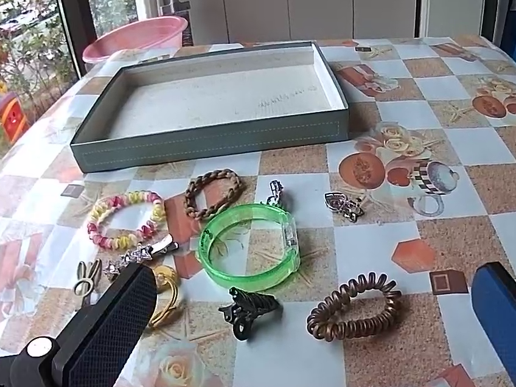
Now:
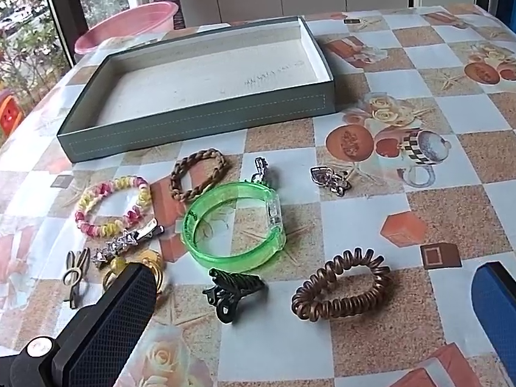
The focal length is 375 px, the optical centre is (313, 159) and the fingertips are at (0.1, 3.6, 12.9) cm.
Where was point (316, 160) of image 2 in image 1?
[329, 186]
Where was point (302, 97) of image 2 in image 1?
[316, 123]
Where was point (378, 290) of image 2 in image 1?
[390, 313]
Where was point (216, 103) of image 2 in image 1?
[231, 124]
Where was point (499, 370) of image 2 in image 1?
out of view
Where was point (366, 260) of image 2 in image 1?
[379, 284]
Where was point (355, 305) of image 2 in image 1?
[368, 326]
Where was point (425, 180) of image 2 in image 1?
[434, 209]
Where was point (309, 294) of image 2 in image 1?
[323, 315]
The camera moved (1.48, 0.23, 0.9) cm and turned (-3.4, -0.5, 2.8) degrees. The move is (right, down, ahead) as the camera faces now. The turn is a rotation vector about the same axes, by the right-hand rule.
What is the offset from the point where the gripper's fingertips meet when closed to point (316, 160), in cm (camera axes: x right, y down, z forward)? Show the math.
Same point in image 1: (329, 186)
Lens distortion: small
Corrected for the turn = (329, 186) rotated by (3.4, 0.5, -2.8) degrees = (333, 163)
Disparity in x = 333 - 316 = 17 px
Pixels from centre = 333 - 313 = 20 px
Depth = (focal length × move right - pixels from centre × move ahead) / disparity = (375 × 1.48 - 20 × 0.9) / 17 = (555 - 18) / 17 = 537 / 17 = 31.6 cm
Right of the camera = (x - centre x) × depth / focal length = (316 - 313) × 31.6 / 375 = 0.3 cm
Down from the camera = (y - centre y) × depth / focal length = (160 - 159) × 31.6 / 375 = 0.1 cm
From the fingertips = (right, down, depth) - fingertips = (0.3, 0.1, 31.6) - (0.1, 3.6, 12.9) = (0.2, -3.5, 18.7) cm
Between the fingers? no
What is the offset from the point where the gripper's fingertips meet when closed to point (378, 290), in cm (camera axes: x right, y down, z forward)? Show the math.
Same point in image 1: (390, 313)
Lens distortion: too large to triangulate
Depth by eye ≈ 20.4 cm
Right of the camera ≈ 3.8 cm
Down from the camera ≈ 7.5 cm
From the fingertips = (right, down, depth) - fingertips = (3.8, 7.5, 20.4) - (0.1, 3.6, 12.9) = (3.7, 3.9, 7.5) cm
Between the fingers? no
